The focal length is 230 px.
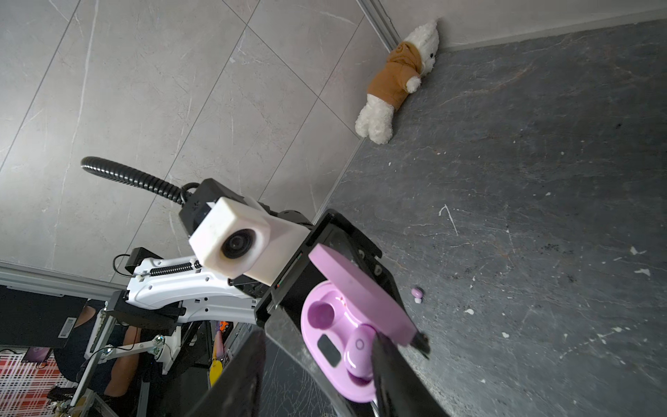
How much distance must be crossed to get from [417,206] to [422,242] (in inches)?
3.19

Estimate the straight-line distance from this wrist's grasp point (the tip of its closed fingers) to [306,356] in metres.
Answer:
0.046

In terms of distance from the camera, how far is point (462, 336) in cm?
38.5

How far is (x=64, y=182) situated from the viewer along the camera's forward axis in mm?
519

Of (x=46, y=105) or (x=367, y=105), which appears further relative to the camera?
(x=367, y=105)

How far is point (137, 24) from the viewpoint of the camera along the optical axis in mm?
486

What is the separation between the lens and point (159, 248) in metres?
0.653

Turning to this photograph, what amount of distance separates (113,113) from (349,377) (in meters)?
0.681

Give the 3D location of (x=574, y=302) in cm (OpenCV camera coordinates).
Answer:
(34.0, 11.7, 31.2)

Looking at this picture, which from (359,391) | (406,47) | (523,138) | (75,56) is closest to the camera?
(359,391)

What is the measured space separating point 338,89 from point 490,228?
0.566 m

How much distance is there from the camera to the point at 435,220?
1.607 ft

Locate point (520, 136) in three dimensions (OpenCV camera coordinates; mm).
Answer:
(369, -126, 431)

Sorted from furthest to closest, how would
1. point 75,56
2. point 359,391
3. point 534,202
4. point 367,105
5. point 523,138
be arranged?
point 367,105 → point 75,56 → point 523,138 → point 534,202 → point 359,391

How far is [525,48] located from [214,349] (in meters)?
1.227

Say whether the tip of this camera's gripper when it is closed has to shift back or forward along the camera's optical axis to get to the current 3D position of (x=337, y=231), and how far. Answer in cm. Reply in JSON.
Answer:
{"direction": "forward", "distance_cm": 6.6}

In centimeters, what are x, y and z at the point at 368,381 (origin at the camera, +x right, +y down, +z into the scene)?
(2.2, 7.6, 11.0)

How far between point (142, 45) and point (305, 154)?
0.455 meters

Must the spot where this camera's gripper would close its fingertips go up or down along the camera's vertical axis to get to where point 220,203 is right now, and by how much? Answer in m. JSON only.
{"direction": "up", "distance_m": 0.053}

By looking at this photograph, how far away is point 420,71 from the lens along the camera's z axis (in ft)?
2.068

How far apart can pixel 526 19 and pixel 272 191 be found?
725 mm

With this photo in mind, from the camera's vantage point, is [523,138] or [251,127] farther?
[251,127]

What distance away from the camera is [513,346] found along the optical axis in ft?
1.110

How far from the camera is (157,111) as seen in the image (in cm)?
55.2

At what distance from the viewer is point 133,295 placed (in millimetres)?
326

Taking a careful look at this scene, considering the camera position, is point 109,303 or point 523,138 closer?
point 109,303

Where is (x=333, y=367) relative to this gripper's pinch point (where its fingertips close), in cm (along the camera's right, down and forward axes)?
(0.6, 2.4, 2.2)
